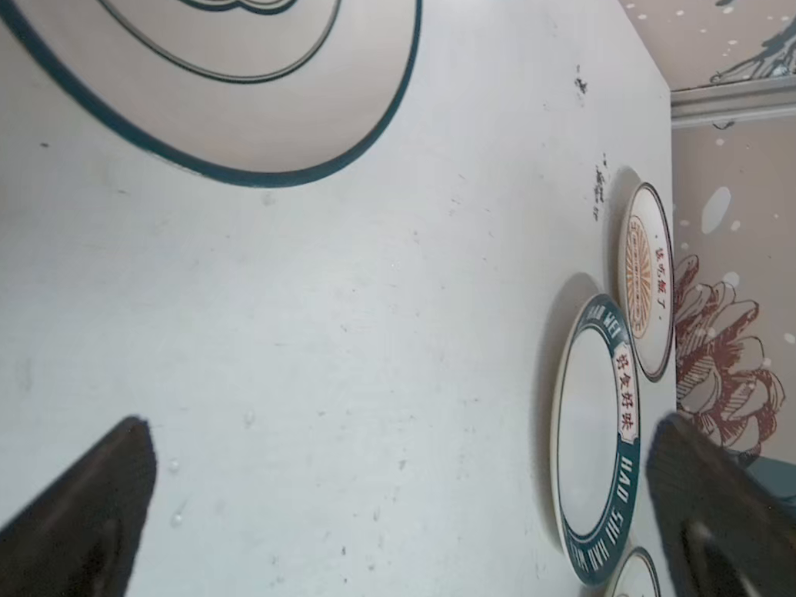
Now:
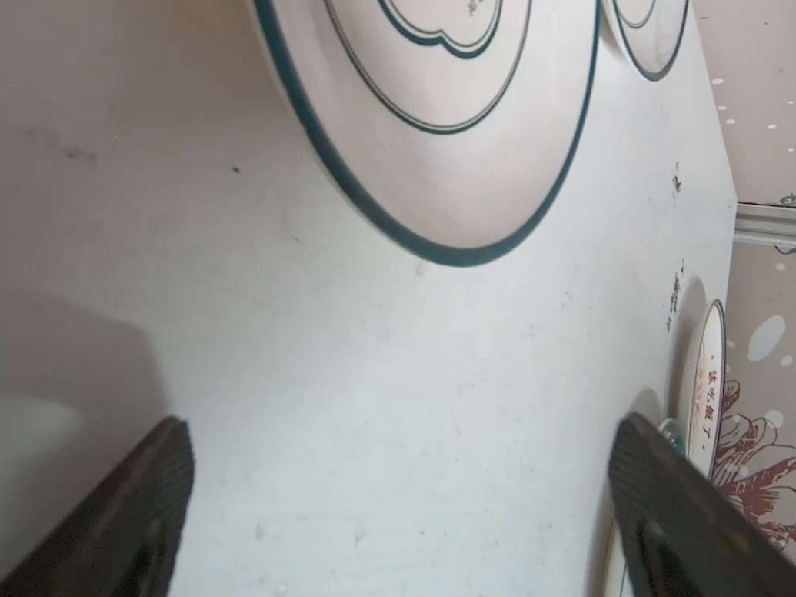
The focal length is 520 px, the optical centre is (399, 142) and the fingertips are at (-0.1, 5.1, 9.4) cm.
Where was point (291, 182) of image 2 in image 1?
[104, 147]
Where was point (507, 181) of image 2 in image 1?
[339, 108]
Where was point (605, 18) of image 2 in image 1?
out of view
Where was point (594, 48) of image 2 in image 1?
out of view
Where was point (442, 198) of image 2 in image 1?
[267, 136]
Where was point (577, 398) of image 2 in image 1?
[487, 289]
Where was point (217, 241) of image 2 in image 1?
[37, 204]
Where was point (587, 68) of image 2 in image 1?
out of view
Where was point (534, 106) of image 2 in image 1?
[363, 41]
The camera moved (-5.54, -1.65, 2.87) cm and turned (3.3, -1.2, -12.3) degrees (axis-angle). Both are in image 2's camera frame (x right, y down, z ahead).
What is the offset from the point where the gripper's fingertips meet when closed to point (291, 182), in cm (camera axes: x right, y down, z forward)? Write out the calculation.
In image 1: (104, 147)
Lens distortion: small
Corrected for the turn = (104, 147) rotated by (-3.3, 1.2, 12.3) degrees = (121, 115)
Parallax in x = 121 - 291 = -170 px
Pixels from centre = 121 - 399 = -278 px
Depth = (focal length × move right - pixels from centre × move ahead) / parallax = (520 × (-5.54) - (-278) × 2.87) / (-170) = (-2880.8 - (-797.86)) / (-170) = -2082.94 / (-170) = 12.3 cm
Right of the camera = (x - centre x) × depth / focal length = (291 - 399) × 12.3 / 520 = -2.6 cm
Down from the camera = (y - centre y) × depth / focal length = (182 - 142) × 12.3 / 520 = 0.9 cm
From the fingertips = (right, down, depth) - fingertips = (-2.6, 0.9, 12.3) - (-0.1, 5.1, 9.4) = (-2.5, -4.2, 2.9) cm
Between the fingers? no
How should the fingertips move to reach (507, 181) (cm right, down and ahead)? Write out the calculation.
In image 1: (339, 108)
Lens distortion: small
Corrected for the turn = (339, 108) rotated by (-3.3, 1.2, 12.3) degrees = (355, 127)
Parallax in x = 355 - 507 = -152 px
Pixels from centre = 355 - 399 = -44 px
Depth = (focal length × move right - pixels from centre × move ahead) / parallax = (520 × (-5.54) - (-44) × 2.87) / (-152) = (-2880.8 - (-126.28)) / (-152) = -2754.52 / (-152) = 18.1 cm
Right of the camera ≈ 3.8 cm
Down from the camera ≈ 1.2 cm
From the fingertips = (right, down, depth) - fingertips = (3.8, 1.2, 18.1) - (-0.1, 5.1, 9.4) = (3.9, -3.9, 8.7) cm
Between the fingers? no
